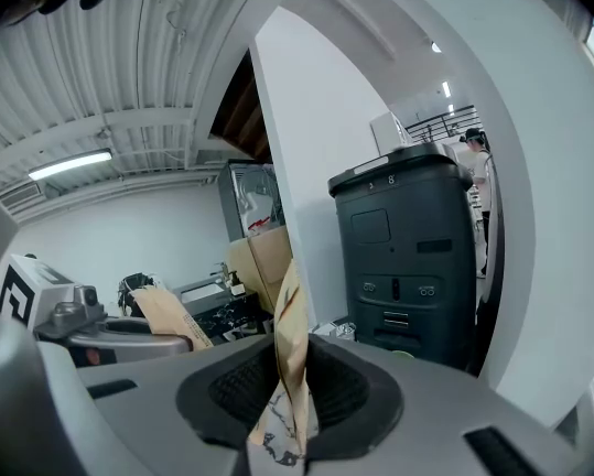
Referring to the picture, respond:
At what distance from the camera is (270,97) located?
2.681ft

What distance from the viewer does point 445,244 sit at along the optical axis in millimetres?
436

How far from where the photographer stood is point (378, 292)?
2.056 feet

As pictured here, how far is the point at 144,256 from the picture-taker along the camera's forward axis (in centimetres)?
238.2

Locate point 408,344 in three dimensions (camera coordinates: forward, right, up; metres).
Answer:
(0.538, 0.466, -0.431)

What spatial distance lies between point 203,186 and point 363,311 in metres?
3.60

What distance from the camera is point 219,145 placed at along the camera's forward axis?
222.6 cm

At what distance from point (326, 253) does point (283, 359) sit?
876 millimetres

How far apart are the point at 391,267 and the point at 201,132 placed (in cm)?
252.4

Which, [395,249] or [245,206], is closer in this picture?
[395,249]

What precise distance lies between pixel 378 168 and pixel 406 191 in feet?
0.40

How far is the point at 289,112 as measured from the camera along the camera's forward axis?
887mm

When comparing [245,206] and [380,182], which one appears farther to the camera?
[245,206]

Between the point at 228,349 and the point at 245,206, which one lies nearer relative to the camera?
the point at 228,349

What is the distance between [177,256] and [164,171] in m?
1.66

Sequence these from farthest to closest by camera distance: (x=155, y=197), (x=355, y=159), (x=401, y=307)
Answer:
(x=155, y=197)
(x=355, y=159)
(x=401, y=307)

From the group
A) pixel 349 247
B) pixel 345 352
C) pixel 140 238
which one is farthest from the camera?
pixel 140 238

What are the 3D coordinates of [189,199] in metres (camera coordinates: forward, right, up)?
(2.950, -2.142, 0.788)

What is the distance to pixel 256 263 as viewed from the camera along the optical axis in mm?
826

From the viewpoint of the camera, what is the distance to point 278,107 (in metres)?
0.84

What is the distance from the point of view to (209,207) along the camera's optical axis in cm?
315.9

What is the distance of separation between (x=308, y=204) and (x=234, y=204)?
1.00 metres

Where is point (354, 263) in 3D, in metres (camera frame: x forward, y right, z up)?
(0.709, 0.253, -0.112)
